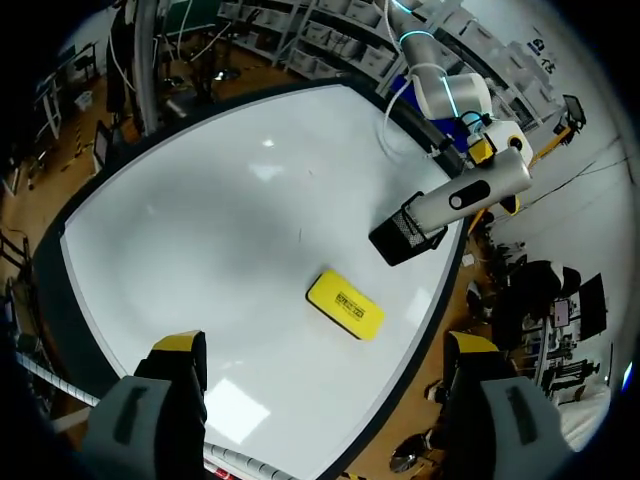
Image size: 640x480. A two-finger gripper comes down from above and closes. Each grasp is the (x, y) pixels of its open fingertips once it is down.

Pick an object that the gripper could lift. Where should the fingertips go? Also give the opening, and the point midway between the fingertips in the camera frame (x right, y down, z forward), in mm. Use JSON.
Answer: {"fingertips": [[332, 334], [355, 286]], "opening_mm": 80, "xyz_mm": [27, 91, 285]}

